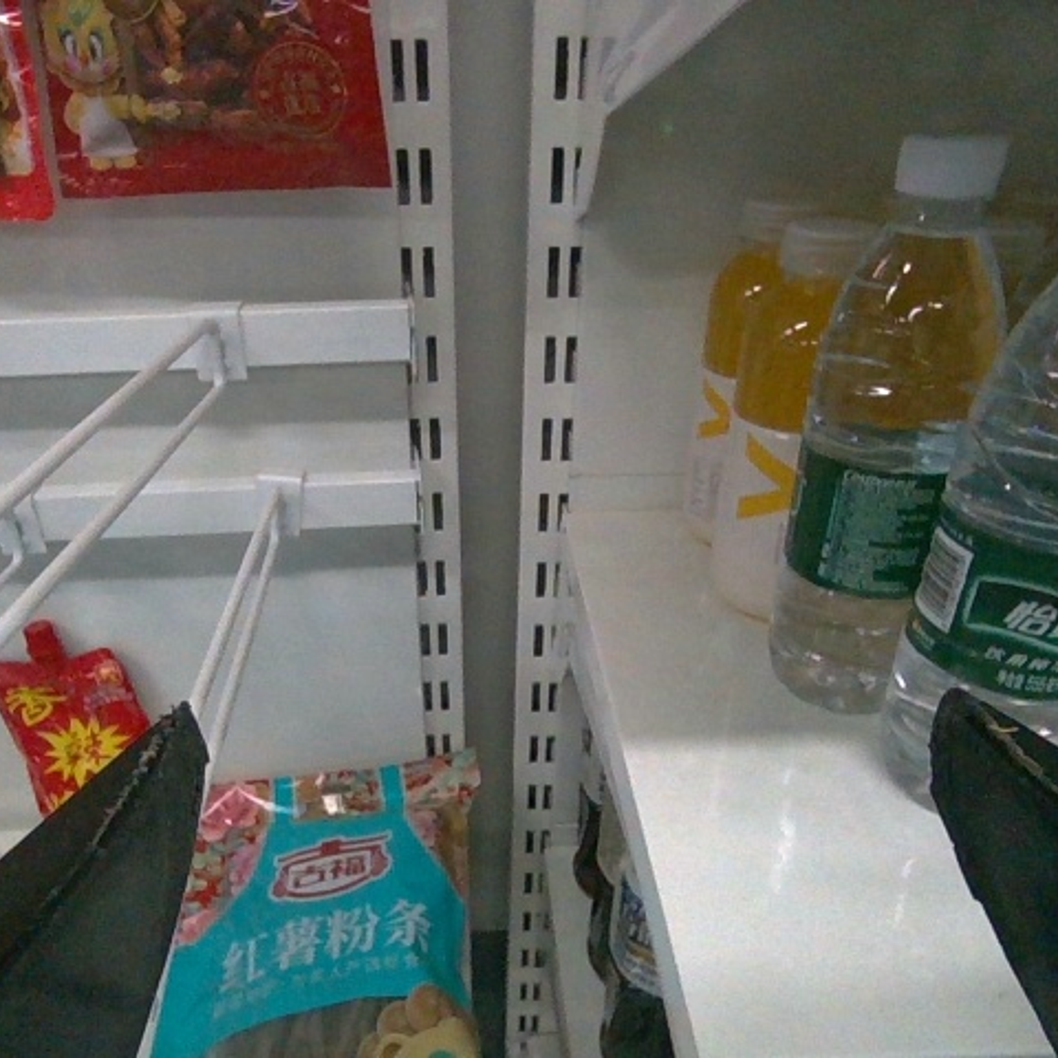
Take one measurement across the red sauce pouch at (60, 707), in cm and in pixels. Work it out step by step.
Actual size ≈ 8.7 cm
Endpoints: (9, 732), (126, 677)
Size in the image = √((126 - 9)² + (732 - 677)²) = 129 px
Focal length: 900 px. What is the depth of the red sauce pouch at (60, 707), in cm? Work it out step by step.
Depth = focal length × actual size / size in the image = 900 × 8.7 / 129 = 60.7 cm
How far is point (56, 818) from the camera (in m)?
0.080
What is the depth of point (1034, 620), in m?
0.278
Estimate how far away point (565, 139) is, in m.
0.446
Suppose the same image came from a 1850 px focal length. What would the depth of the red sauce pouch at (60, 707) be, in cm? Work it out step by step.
Depth = focal length × actual size / size in the image = 1850 × 8.7 / 129 = 124.8 cm
